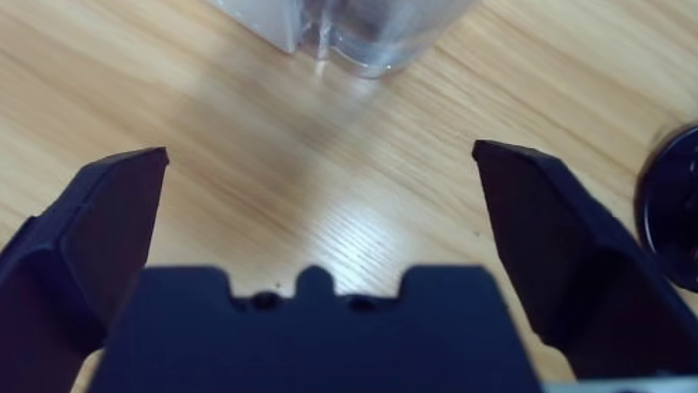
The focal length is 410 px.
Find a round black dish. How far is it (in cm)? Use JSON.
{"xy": [697, 209], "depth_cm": 25.1}
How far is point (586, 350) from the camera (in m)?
0.080
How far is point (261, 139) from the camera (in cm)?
25.7
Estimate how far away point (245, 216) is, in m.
0.258
